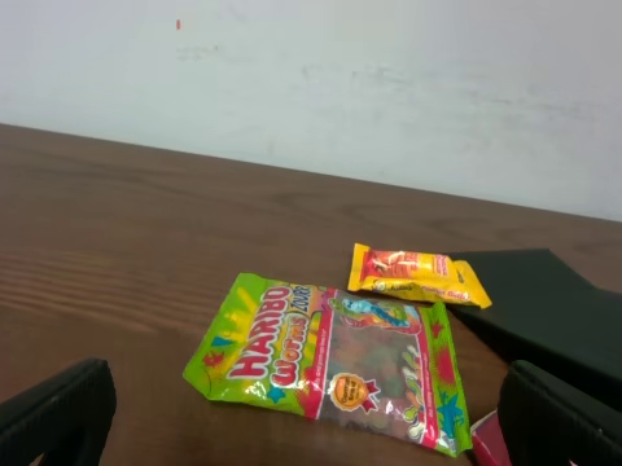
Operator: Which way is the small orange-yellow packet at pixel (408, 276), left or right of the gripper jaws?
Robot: right
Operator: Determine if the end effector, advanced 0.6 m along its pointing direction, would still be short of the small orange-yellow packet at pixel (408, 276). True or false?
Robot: false
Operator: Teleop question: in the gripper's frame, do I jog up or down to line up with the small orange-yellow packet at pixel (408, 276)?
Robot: down
